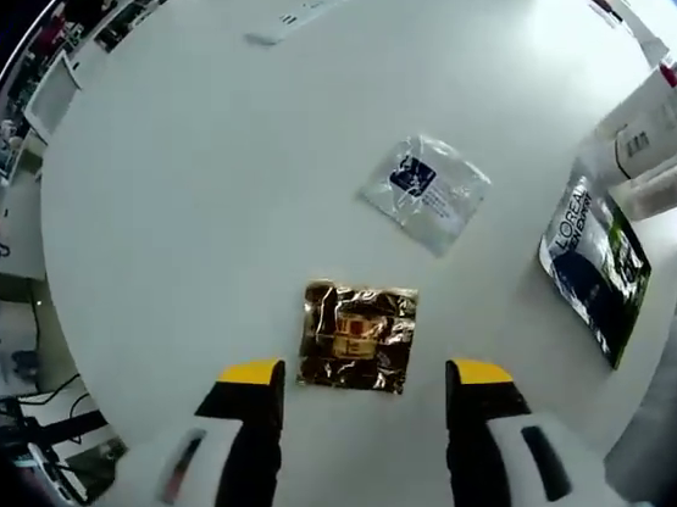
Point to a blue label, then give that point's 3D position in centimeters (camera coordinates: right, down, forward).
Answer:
(414, 176), at (4.6, -4.7, 14.8)

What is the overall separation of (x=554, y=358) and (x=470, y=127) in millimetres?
176

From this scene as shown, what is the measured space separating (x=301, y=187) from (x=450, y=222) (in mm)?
94

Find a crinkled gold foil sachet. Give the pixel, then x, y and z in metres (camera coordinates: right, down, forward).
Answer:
(358,336), at (0.011, 0.047, 0.140)

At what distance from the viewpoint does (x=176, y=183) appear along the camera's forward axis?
0.173 metres

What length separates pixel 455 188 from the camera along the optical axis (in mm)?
144

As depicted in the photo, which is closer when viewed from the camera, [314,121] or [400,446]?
[400,446]

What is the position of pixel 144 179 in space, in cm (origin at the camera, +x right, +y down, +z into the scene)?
(-18.0, -6.6, 18.0)

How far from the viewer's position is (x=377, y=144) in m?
0.154

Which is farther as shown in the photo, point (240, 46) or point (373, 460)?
point (240, 46)

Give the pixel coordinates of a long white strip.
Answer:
(323,10)

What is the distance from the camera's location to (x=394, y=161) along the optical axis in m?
0.151

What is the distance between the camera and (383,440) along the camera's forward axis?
130 mm

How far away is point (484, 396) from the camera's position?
67 mm

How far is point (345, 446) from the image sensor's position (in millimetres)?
133

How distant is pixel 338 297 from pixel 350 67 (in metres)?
0.175

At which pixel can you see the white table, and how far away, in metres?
(201, 199), 0.167 metres

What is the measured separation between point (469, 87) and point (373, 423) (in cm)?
25.1

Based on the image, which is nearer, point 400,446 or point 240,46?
point 400,446

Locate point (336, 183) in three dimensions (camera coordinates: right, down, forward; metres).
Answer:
(-0.002, -0.043, 0.154)

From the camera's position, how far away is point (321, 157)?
0.158m
